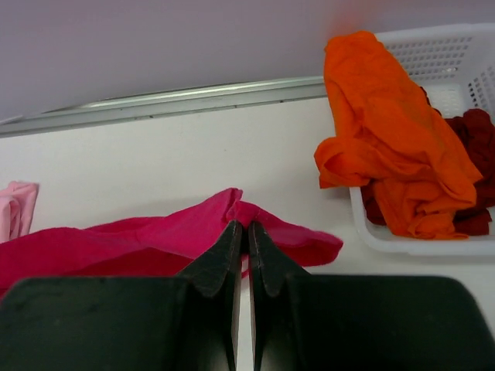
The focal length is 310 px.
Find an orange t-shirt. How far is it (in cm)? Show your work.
Location: (390, 135)
Endpoints: (324, 76), (448, 239)
Size in the image = √((448 − 324)² + (239 − 76)²) = 205 px
True size ≈ 29.8 cm
Depth = focal length × true size ÷ size in the image = 310 × 29.8 ÷ 205 = 45.1 cm
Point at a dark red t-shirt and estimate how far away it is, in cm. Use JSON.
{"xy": [475, 135], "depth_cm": 46.4}
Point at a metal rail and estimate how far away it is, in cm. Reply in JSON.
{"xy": [177, 100], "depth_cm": 64.8}
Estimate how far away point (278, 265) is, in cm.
8.8
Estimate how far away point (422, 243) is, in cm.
38.0
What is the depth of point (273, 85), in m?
0.622
